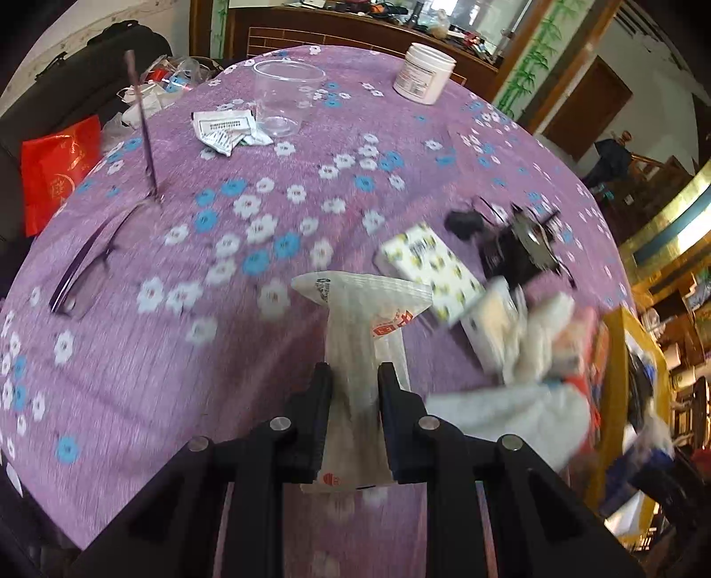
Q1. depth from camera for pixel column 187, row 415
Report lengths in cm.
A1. 12.9 centimeters

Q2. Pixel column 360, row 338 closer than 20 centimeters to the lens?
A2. yes

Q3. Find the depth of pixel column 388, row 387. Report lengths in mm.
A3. 98 millimeters

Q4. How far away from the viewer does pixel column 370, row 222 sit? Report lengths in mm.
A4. 223 millimeters

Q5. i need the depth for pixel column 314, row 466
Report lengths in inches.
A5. 2.7 inches

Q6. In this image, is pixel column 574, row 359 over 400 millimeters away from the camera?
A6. no

